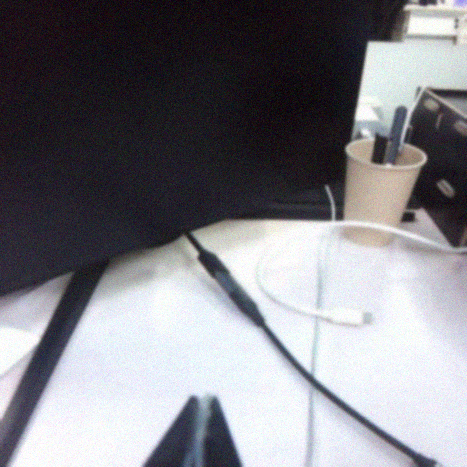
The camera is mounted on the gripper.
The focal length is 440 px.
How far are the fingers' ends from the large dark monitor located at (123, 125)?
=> about 9.6 in
